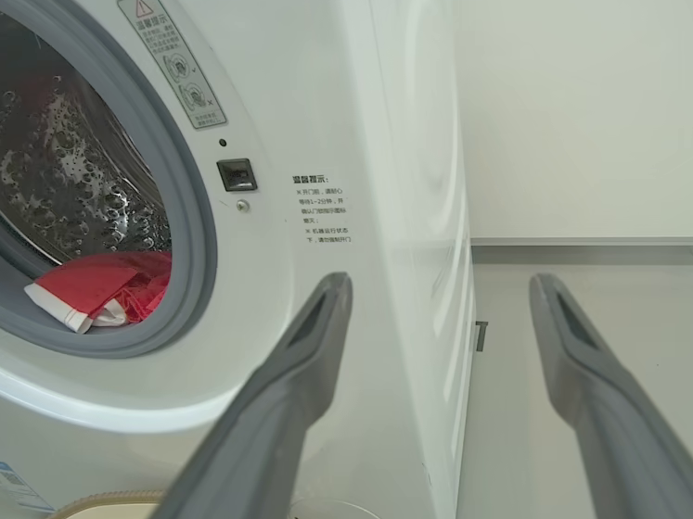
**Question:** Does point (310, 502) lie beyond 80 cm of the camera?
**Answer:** no

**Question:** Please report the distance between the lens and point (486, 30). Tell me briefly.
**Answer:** Close to 74.4 cm.

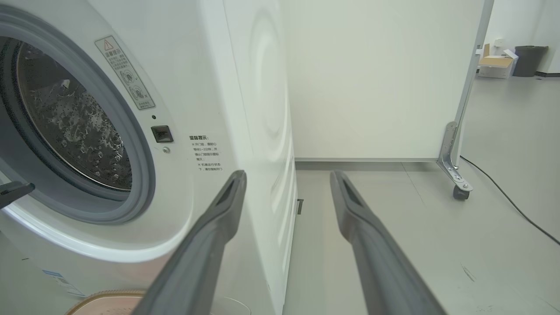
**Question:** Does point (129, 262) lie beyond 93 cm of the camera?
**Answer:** no

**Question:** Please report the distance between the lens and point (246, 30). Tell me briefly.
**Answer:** Close to 27.2 cm.

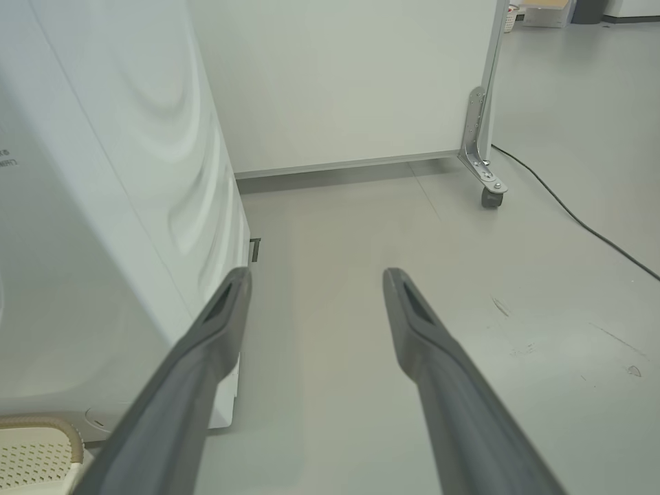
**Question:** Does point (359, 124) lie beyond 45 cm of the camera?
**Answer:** yes

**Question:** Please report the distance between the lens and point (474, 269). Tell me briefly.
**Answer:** Close to 69.7 cm.

